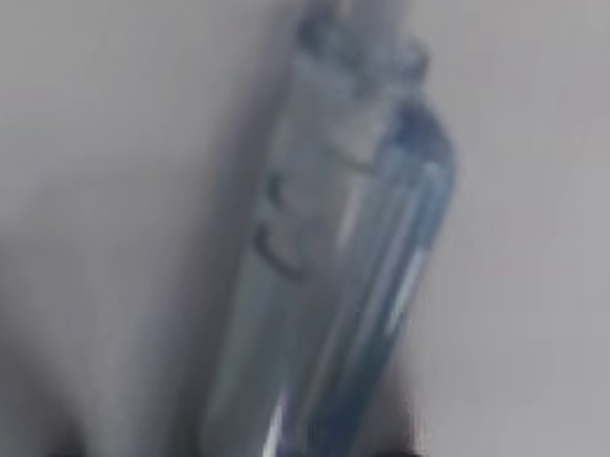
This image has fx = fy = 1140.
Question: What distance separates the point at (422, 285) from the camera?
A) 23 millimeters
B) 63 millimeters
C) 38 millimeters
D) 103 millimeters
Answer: D

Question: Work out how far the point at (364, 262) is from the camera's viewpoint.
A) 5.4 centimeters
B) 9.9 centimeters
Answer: B

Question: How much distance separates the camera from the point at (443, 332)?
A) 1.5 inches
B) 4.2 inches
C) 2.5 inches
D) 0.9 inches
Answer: B

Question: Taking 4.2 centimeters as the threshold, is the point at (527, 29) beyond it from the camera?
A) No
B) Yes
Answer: B

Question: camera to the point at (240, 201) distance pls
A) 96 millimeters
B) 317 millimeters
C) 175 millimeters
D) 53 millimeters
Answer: A

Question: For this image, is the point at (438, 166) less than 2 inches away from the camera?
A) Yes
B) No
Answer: B

